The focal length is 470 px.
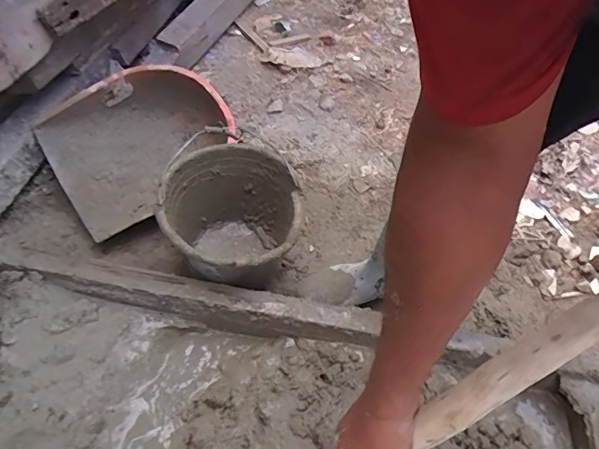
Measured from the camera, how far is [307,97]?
1.48 meters

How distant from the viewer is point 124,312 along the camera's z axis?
0.89 metres

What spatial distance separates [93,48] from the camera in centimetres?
130.8

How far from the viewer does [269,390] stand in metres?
0.81

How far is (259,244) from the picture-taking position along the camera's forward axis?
42.67 inches

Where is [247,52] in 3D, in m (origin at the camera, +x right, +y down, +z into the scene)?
(-0.178, -0.593, 1.615)

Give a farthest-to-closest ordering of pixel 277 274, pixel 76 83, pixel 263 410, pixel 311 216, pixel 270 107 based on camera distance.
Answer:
pixel 270 107 → pixel 76 83 → pixel 311 216 → pixel 277 274 → pixel 263 410

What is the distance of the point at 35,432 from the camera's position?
0.73 m

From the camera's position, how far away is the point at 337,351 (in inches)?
33.85

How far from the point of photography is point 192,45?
1.45 metres

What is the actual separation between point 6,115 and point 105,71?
0.904 feet

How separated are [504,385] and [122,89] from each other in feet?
3.73

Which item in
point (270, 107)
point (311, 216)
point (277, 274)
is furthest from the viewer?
point (270, 107)

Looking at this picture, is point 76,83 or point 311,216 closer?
point 311,216

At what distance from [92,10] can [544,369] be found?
123.8 centimetres

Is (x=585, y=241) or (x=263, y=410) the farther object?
(x=585, y=241)

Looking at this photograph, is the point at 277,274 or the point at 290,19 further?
the point at 290,19

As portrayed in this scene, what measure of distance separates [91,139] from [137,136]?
0.11 meters

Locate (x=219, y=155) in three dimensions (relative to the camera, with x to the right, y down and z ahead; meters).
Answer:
(-0.169, -0.147, 0.998)

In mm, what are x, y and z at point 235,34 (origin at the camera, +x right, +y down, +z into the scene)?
(-229, -679, 1672)

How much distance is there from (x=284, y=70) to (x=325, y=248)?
73.1 cm

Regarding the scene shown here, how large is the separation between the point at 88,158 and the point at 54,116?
4.84 inches

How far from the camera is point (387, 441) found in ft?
1.45
